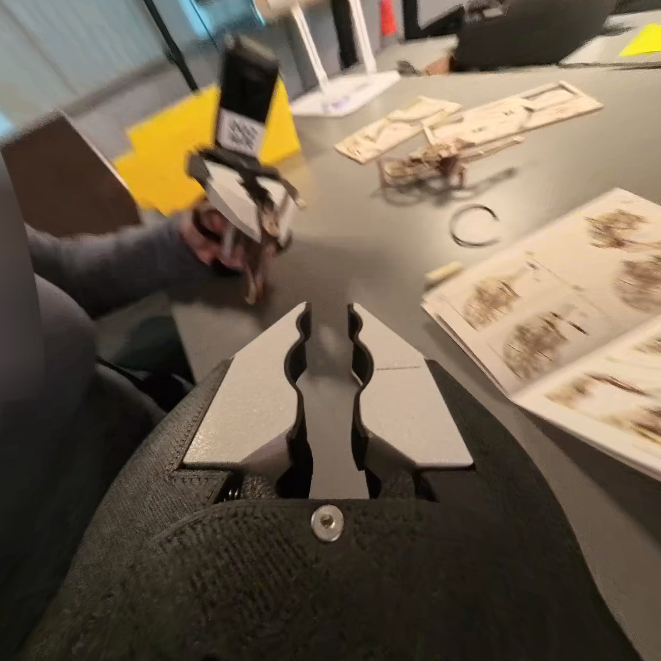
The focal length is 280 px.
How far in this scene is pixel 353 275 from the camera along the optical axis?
25.9 cm

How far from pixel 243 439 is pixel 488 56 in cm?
75.0

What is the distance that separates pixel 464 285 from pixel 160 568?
8.16 inches

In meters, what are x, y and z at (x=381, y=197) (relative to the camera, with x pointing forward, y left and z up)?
(0.321, -0.060, 0.154)

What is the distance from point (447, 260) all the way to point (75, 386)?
31.6 cm

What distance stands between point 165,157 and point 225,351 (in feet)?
1.177

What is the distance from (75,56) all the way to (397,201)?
2.881 m

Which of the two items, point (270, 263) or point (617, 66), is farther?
point (617, 66)

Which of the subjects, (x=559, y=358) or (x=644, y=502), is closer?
(x=644, y=502)

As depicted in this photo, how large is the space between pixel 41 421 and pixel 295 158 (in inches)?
18.62

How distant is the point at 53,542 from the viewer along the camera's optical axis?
6.95 inches

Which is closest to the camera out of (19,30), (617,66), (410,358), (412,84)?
(410,358)

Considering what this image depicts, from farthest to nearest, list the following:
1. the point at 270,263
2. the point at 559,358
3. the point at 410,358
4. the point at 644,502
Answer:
the point at 270,263 → the point at 559,358 → the point at 644,502 → the point at 410,358

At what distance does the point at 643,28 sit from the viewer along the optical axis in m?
0.362

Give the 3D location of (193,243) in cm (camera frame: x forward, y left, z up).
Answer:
(28.5, 14.1, 9.0)

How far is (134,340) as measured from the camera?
0.442 metres

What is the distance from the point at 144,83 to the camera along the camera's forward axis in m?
2.043

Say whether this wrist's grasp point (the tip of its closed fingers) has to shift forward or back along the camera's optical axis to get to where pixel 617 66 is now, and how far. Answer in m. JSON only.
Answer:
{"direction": "forward", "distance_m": 0.179}

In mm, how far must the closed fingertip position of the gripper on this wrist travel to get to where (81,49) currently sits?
2997

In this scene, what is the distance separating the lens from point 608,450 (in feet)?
0.347

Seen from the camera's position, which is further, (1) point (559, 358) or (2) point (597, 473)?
(1) point (559, 358)

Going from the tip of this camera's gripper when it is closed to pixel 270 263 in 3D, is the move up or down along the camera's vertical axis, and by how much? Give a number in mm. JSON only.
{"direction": "up", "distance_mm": 62}

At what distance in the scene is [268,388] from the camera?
0.275ft

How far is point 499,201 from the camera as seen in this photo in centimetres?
25.7

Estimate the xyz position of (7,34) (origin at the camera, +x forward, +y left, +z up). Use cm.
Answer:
(168.2, 196.2, 179.5)

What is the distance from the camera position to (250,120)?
0.252 m

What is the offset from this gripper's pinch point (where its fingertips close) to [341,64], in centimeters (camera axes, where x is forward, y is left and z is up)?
(129.3, -5.9, 137.5)
